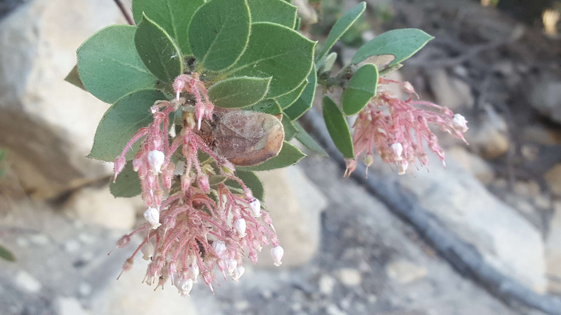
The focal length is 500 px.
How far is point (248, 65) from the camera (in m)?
0.157
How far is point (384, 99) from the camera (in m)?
0.202
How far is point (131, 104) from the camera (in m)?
0.148
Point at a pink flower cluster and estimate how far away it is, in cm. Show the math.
Pixel: (192, 203)
Edge pixels: (175, 80), (212, 290)
Span in pixels = √((212 − 175)² + (290 − 80)²) = 213 px
Physical span ≈ 6.8 cm
Depth = focal length × physical span ÷ span in pixels = 500 × 6.8 ÷ 213 = 16.0 cm
